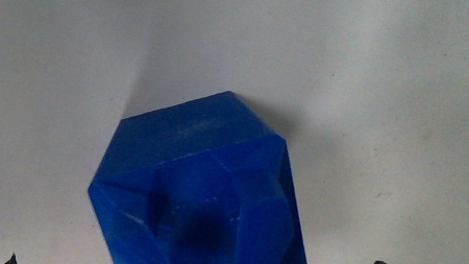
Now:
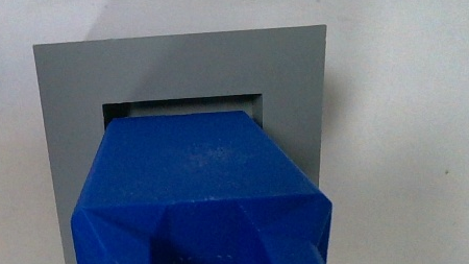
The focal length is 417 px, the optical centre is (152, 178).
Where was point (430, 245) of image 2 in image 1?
out of view
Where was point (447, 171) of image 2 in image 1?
out of view
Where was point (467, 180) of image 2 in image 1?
out of view
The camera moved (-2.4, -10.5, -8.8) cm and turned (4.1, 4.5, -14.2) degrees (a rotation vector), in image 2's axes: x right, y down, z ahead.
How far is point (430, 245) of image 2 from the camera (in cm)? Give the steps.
Same point in image 1: out of view, so can't triangulate
Depth by eye ≈ 23.4 cm
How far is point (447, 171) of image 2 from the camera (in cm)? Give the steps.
Same point in image 1: out of view, so can't triangulate
Depth by eye ≈ 22.4 cm
